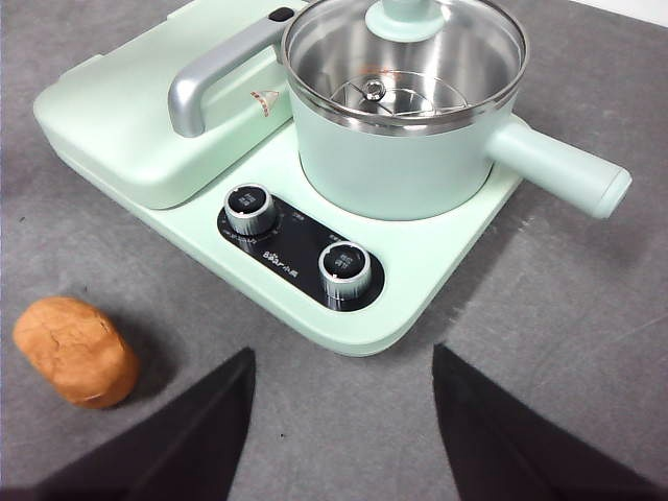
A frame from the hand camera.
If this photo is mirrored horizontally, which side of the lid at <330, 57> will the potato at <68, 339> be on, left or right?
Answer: right
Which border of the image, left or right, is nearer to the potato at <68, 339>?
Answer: left
